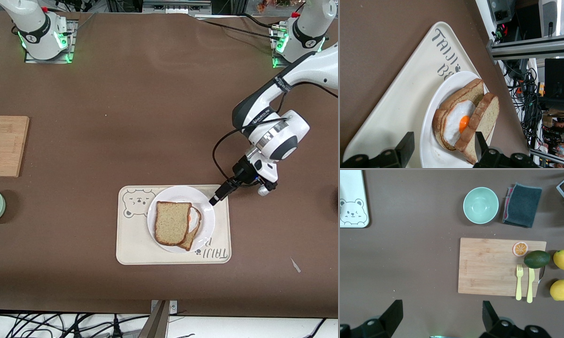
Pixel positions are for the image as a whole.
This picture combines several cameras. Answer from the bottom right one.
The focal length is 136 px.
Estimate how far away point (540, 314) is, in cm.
59.4
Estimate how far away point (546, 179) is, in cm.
47.3
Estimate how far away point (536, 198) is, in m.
0.475
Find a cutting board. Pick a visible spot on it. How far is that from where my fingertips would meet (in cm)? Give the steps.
Where the fingertips would meet: pixel (444, 303), depth: about 16.4 cm
Cutting board: pixel (499, 266), depth: about 54.1 cm
Forward = object depth - fingertip depth = 54.1 - 16.4 = 37.7 cm
Right of the fingertips: about 19.7 cm
Down from the fingertips: about -1.2 cm
Total distance = sqrt(forward^2 + right^2 + down^2) = sqrt(37.7^2 + 19.7^2 + (-1.2)^2) = 42.6 cm
